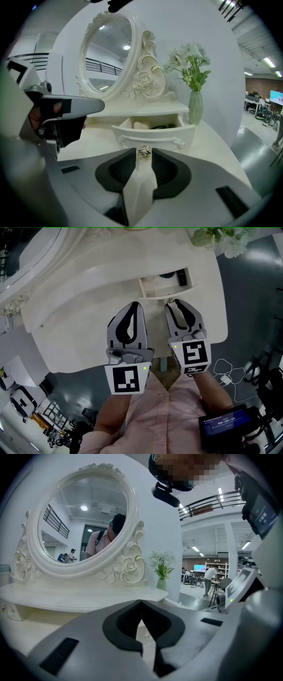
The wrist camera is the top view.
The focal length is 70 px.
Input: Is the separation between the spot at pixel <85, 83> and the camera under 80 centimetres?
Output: Yes
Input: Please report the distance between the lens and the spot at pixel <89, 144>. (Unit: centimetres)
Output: Around 21.0 centimetres
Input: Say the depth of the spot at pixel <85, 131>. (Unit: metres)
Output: Around 0.318 metres
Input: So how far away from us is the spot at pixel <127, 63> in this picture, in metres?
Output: Around 0.242 metres
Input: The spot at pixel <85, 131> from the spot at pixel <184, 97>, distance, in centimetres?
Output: Around 56.4 centimetres
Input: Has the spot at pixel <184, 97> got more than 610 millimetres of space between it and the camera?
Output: No
